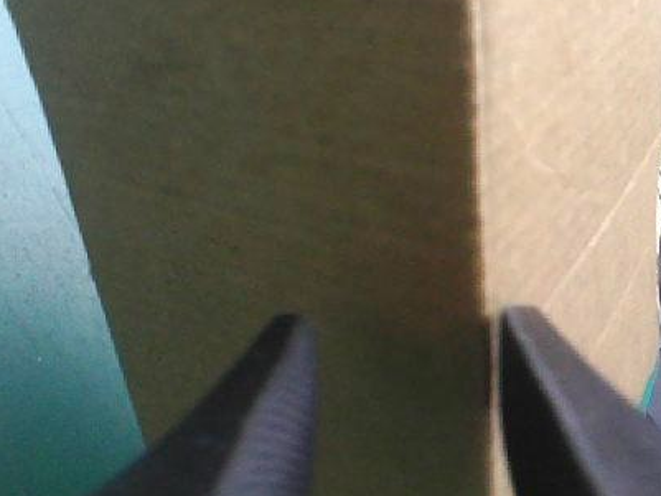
Figure out the distance from the fingertips to the box at (348, 46). Use cm. Number only. Answer: 5
